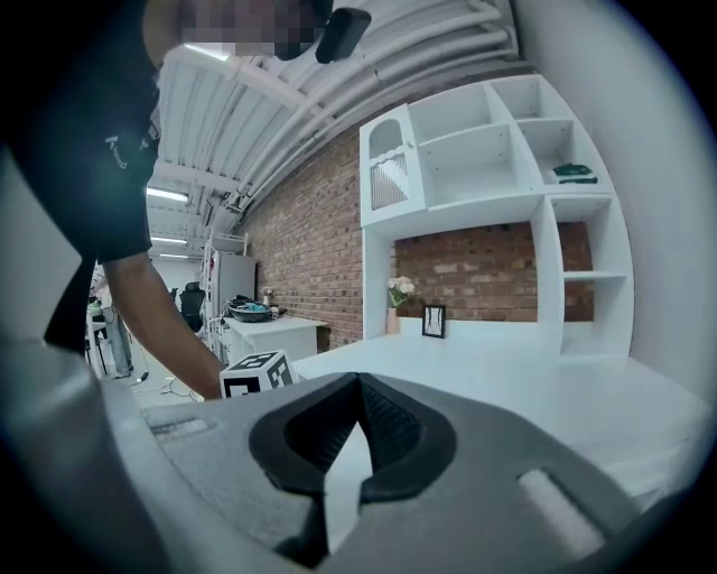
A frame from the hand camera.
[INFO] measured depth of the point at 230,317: 141.6 cm
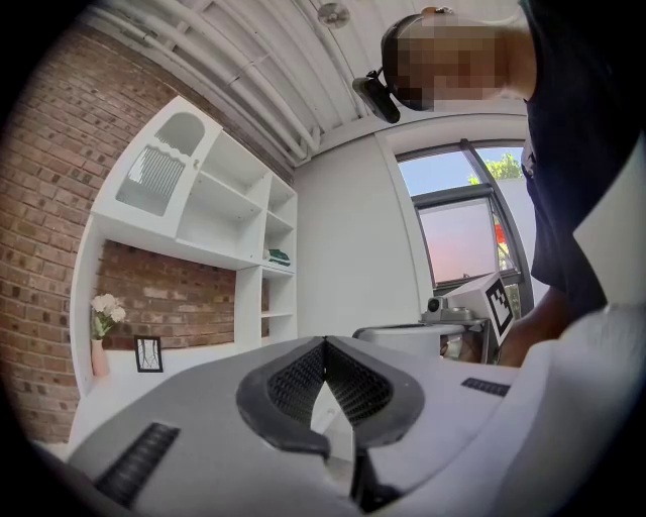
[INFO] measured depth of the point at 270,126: 118.4 cm
